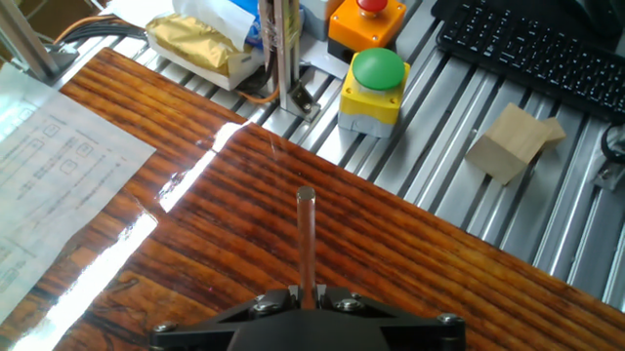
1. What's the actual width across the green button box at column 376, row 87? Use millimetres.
72 mm
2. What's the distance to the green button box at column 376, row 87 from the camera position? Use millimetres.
493 mm
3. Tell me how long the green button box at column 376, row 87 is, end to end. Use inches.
4.1 in
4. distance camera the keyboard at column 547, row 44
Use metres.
0.620 m
